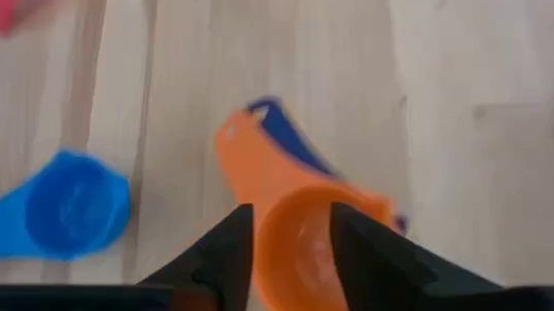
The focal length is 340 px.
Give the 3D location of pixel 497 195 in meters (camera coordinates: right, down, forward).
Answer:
(0.139, 0.025, 0.219)

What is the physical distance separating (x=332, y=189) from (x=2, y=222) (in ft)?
0.667

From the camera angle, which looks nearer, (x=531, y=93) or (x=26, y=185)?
(x=26, y=185)

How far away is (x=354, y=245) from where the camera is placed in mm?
84

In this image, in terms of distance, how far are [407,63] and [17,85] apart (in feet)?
1.002

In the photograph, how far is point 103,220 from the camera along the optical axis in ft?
0.722

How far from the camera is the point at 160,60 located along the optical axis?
0.258 m

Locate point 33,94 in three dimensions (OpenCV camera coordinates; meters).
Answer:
(-0.196, -0.049, 0.257)

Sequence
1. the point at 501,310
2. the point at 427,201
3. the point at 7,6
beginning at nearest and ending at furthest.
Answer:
1. the point at 501,310
2. the point at 427,201
3. the point at 7,6

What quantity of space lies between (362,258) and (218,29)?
229mm

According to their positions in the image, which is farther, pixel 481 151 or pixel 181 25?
pixel 181 25

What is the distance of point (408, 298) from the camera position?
6.1 centimetres

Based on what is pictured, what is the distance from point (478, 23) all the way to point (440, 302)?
260 mm

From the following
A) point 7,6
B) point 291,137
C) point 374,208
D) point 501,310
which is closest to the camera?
point 501,310

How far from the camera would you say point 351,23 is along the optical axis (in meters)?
0.256

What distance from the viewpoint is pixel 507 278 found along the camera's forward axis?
0.207 meters

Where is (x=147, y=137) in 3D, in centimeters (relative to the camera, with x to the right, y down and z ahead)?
(-9.5, -1.3, 24.2)

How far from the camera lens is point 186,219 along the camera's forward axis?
226 millimetres

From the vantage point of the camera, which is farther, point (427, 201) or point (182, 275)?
point (427, 201)

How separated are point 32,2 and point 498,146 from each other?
38.5 cm

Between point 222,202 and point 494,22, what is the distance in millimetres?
233

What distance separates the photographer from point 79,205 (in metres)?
0.227

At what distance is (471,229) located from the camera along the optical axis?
21.5 centimetres
